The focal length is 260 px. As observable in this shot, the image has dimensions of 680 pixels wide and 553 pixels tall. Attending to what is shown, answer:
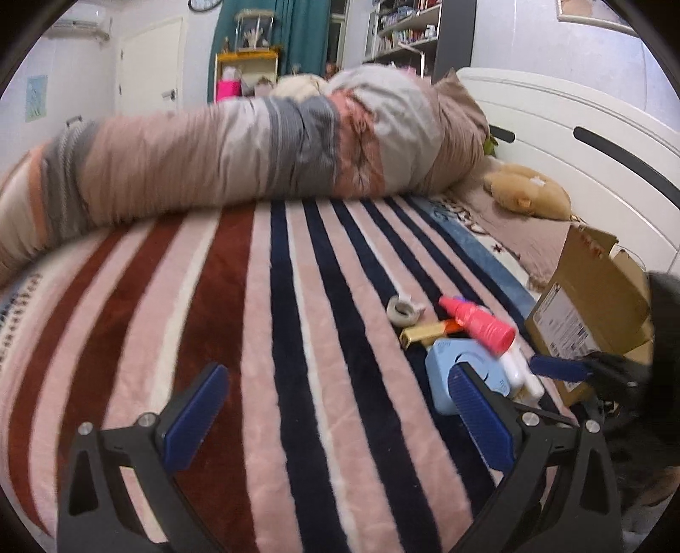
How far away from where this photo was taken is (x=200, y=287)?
0.314m

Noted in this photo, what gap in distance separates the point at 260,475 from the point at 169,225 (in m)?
0.476

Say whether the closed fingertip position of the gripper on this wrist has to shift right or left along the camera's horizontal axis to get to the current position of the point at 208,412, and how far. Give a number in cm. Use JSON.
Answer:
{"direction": "left", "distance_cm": 5.0}

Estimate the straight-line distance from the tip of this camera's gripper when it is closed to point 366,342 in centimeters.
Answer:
15.4

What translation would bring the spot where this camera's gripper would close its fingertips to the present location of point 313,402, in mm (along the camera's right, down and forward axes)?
(-23, 67, 87)

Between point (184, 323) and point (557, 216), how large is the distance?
0.805 m

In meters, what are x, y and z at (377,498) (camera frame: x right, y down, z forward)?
(0.030, 0.163, 0.152)

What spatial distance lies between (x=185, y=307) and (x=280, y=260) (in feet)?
0.519

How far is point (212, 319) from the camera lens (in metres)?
0.276

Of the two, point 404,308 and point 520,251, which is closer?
point 404,308

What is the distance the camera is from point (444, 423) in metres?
0.207

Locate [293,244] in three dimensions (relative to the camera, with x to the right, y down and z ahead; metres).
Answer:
(-0.075, -0.073, 0.426)

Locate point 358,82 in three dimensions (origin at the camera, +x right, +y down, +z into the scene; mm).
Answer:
(48, -501, 488)

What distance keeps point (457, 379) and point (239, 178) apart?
0.500 m

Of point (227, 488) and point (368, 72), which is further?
point (368, 72)

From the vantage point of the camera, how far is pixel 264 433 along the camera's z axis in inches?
7.37

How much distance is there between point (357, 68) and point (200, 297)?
68.8 cm

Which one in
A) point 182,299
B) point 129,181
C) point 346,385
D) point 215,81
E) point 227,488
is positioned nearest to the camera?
point 227,488

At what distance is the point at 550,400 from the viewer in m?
0.218

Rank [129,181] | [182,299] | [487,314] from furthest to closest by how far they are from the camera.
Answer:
[129,181] → [182,299] → [487,314]

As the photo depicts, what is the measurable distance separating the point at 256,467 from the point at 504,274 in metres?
0.486

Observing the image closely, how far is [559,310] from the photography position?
24.6cm

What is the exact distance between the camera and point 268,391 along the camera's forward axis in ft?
0.721

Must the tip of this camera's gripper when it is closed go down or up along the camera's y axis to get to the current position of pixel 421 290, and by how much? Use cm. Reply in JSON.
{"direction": "up", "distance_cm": 3.1}

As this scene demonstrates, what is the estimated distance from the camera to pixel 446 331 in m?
0.288

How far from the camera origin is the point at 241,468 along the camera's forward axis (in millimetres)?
159
